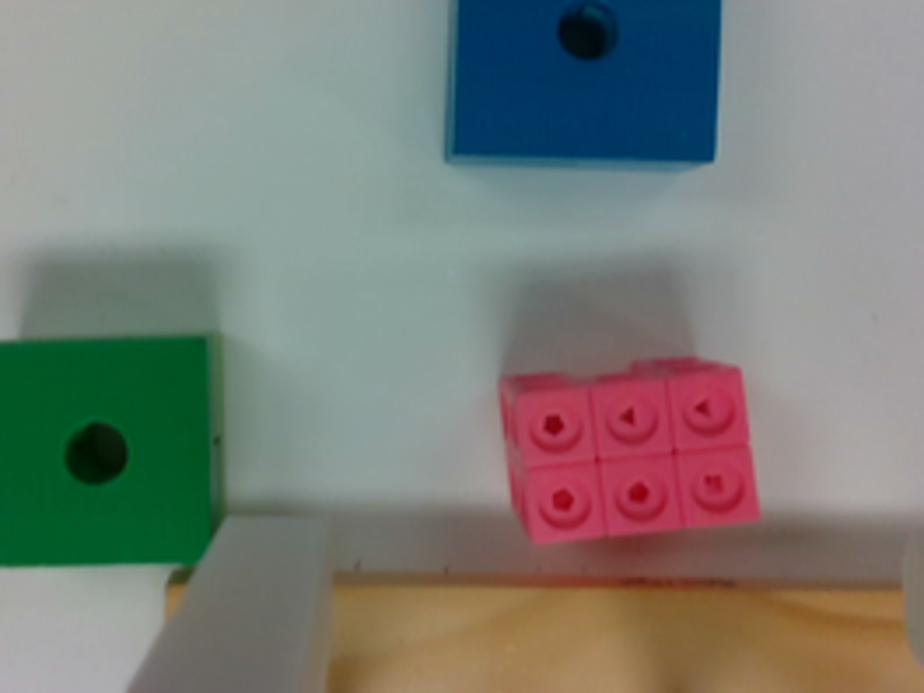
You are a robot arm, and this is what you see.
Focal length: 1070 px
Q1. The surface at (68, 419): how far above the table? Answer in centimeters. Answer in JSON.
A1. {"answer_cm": 2.8}

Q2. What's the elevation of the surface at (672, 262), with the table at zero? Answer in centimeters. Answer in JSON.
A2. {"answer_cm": 0.0}

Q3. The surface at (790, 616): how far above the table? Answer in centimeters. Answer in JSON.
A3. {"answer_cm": 1.8}

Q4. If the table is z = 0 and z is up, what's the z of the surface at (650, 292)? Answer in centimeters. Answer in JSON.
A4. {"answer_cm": 0.0}

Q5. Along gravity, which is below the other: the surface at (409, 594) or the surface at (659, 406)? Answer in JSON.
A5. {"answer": "surface at (409, 594)"}

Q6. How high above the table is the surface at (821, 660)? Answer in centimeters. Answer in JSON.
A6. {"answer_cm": 1.8}

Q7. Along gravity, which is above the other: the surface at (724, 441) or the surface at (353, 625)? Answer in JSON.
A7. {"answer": "surface at (724, 441)"}

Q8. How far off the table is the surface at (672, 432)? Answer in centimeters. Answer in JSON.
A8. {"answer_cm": 3.8}

